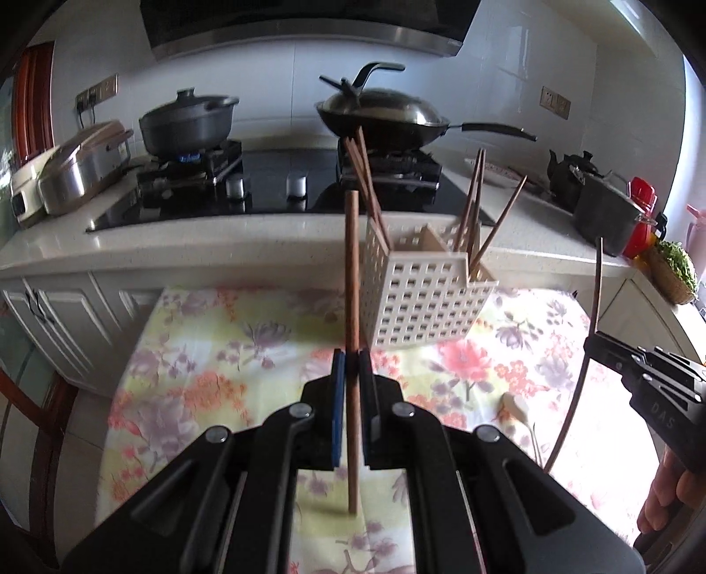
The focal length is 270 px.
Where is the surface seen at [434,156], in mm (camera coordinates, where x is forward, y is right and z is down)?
(804, 279, -451)

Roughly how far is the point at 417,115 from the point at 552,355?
0.501m

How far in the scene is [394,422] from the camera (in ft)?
0.250

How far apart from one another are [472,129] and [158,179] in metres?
0.695

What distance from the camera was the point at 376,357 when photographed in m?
0.325

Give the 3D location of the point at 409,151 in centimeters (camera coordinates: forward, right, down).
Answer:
(52.2, 12.5, -30.1)

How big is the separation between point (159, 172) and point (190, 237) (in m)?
0.287

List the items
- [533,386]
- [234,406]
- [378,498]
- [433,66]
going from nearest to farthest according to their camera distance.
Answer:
[378,498] → [234,406] → [533,386] → [433,66]

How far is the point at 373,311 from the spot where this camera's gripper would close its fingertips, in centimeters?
17.0

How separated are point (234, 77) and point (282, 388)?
2.842 ft

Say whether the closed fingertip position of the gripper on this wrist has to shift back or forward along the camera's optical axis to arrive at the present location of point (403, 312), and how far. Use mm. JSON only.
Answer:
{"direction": "forward", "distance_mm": 156}

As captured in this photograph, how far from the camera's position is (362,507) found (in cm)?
19.0

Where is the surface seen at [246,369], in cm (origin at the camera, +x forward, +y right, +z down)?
(29.1, -12.3, 9.1)

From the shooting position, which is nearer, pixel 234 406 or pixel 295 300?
pixel 234 406

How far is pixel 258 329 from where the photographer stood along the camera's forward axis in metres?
0.338

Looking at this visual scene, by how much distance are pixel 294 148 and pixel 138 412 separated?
2.488 feet

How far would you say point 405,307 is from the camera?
0.283 m

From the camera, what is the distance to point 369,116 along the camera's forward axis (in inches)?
16.25

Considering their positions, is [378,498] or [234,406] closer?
[378,498]

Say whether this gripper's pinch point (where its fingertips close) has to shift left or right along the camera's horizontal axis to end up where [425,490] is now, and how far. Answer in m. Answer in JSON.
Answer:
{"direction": "right", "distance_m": 0.017}

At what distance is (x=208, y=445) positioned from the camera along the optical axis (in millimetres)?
61

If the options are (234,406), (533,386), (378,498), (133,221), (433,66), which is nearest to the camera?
(378,498)

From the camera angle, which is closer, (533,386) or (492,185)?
(533,386)

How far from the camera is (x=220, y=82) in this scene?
58.2 centimetres

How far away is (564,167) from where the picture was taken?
606mm

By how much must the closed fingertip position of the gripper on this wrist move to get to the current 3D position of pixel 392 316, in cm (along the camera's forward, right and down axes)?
(15.7, 4.4, -0.8)

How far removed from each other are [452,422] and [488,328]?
0.568 feet
